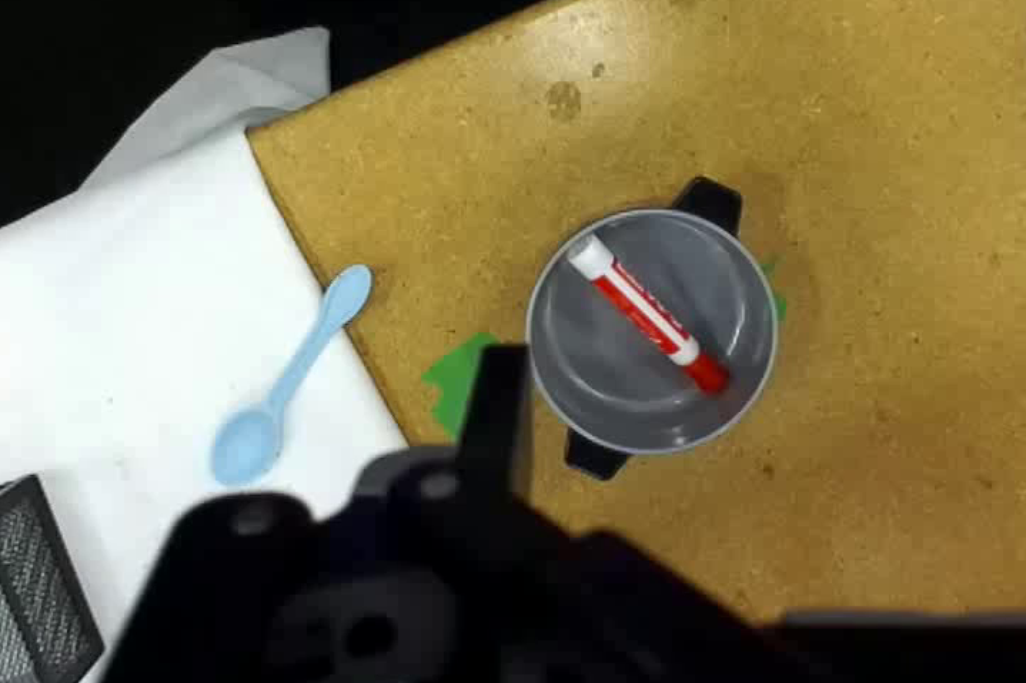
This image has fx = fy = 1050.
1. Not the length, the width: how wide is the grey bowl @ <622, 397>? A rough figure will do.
5 inches.
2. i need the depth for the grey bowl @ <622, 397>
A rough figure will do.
23 inches.
